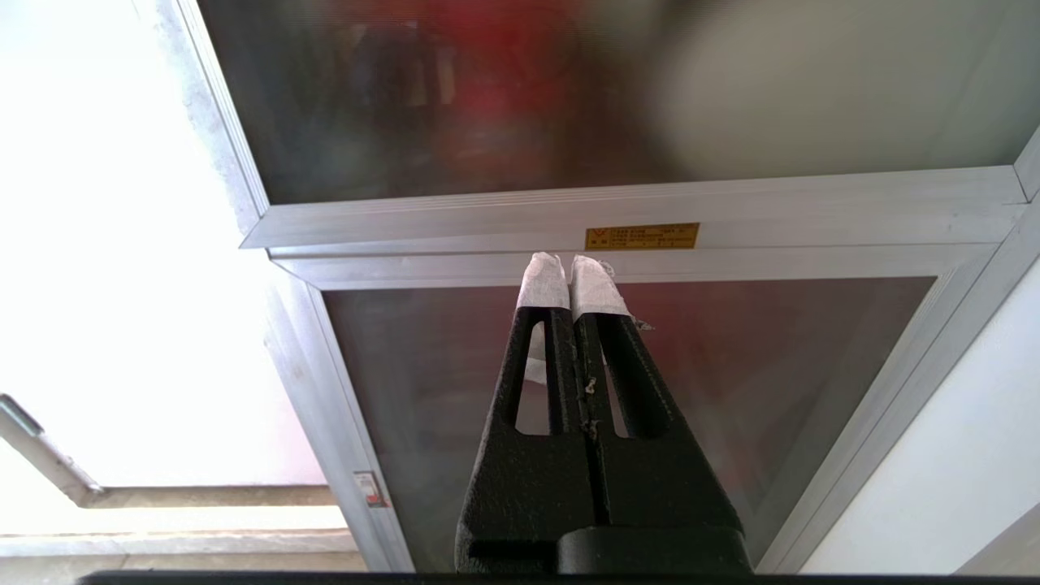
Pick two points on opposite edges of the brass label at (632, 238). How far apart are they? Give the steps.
Real span ≈ 9.2 cm
Edge pixels: (585, 241), (698, 235)
Apparent span = √((698 - 585)² + (241 - 235)²) = 113 px
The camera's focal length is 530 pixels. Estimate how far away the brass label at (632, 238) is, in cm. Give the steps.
Distance = focal length · real span / apparent span = 530 · 9.2 / 113 = 43.2 cm
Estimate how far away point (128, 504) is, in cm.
106.4
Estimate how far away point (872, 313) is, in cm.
48.5
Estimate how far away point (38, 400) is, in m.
0.886
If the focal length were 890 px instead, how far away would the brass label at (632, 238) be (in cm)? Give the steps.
Distance = focal length · real span / apparent span = 890 · 9.2 / 113 = 72.5 cm
